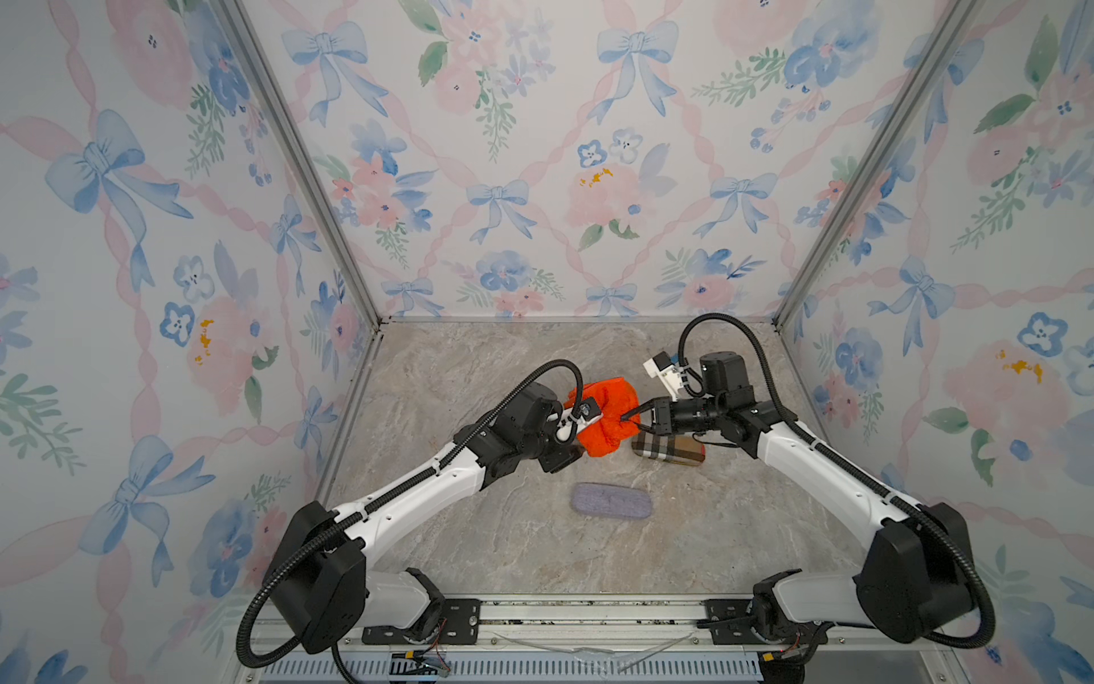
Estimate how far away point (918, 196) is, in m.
0.81
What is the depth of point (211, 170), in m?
0.67
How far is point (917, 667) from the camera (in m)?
0.73
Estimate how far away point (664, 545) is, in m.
0.85
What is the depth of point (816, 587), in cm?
56.9
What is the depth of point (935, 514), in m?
0.44
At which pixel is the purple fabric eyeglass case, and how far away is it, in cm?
(605, 500), 86.5 cm
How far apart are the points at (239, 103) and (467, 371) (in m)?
0.68
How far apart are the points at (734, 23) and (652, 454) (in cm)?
82.3
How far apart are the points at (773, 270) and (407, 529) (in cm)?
110.1
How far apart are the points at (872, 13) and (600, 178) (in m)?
0.53
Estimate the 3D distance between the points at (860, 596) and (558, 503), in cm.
54.1
